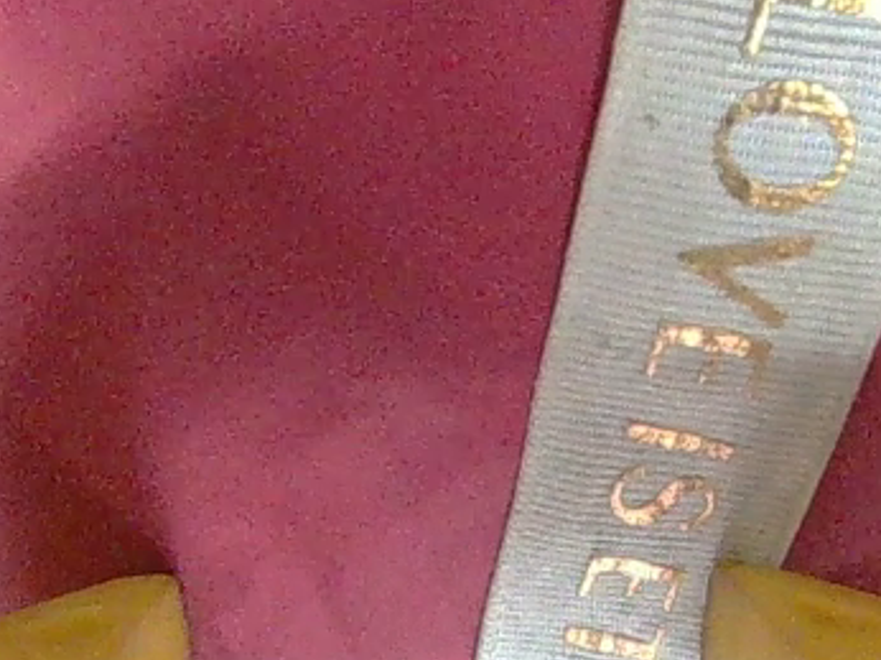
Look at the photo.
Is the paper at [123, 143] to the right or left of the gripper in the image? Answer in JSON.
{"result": "left"}
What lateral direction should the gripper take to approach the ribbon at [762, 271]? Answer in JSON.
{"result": "right"}
